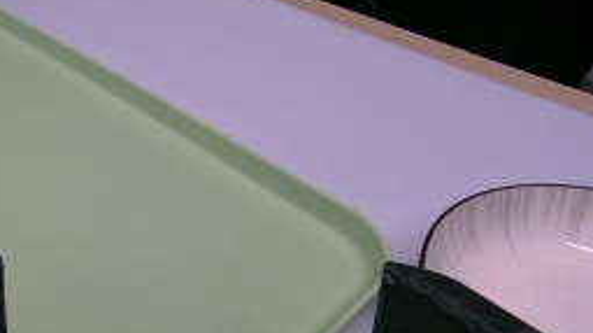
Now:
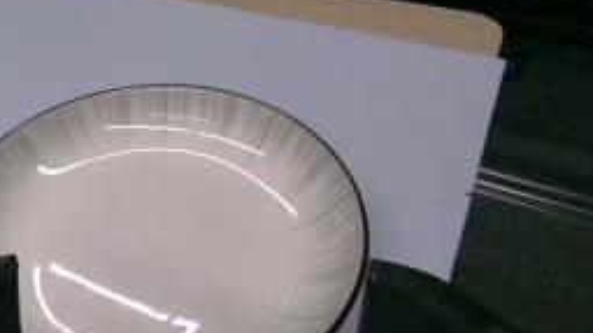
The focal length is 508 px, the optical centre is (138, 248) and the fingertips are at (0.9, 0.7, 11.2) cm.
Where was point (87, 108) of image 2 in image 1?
[539, 198]
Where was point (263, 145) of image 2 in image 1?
out of view
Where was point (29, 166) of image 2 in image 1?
[466, 247]
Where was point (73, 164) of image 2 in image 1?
[508, 259]
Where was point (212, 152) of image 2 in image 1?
out of view
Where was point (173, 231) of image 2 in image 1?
out of view
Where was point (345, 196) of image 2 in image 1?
out of view
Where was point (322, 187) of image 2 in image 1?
out of view
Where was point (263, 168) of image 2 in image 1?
out of view
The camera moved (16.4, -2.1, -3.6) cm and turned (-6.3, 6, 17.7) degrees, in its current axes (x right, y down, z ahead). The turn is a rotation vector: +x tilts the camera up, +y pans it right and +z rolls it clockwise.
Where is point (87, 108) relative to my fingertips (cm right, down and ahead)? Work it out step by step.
In image 1: (539, 198)
Lens distortion: small
Corrected for the turn = (539, 198) rotated by (6.3, -6, -17.7) degrees = (429, 40)
Shift in x = 429 - 87 = 342 px
Pixels from centre = 429 - 138 = 291 px
Depth = (focal length * move right - pixels from centre * move ahead) / shift = (508 * 16.4 - 291 * (-3.6)) / 342 = (8331.2 - (-1047.6)) / 342 = 9378.8 / 342 = 27.4 cm
Right of the camera = (x - centre x) * depth / focal length = (87 - 138) * 27.4 / 508 = -2.8 cm
Down from the camera = (y - centre y) * depth / focal length = (108 - 248) * 27.4 / 508 = -7.6 cm
From the fingertips = (right, down, depth) - fingertips = (-2.8, -7.6, 27.4) - (0.9, 0.7, 11.2) = (-3.7, -8.3, 16.2) cm
Between the fingers? no
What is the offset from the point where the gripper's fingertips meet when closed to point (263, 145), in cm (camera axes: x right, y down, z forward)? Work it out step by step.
In image 1: out of view, so can't triangulate
Depth ≈ 25.6 cm
Right of the camera = (x - centre x) * depth / focal length = (263 - 138) * 25.6 / 508 = 6.3 cm
Down from the camera = (y - centre y) * depth / focal length = (145 - 248) * 25.6 / 508 = -5.2 cm
From the fingertips = (right, down, depth) - fingertips = (6.3, -5.2, 25.6) - (0.9, 0.7, 11.2) = (5.4, -5.9, 14.4) cm
Between the fingers? no
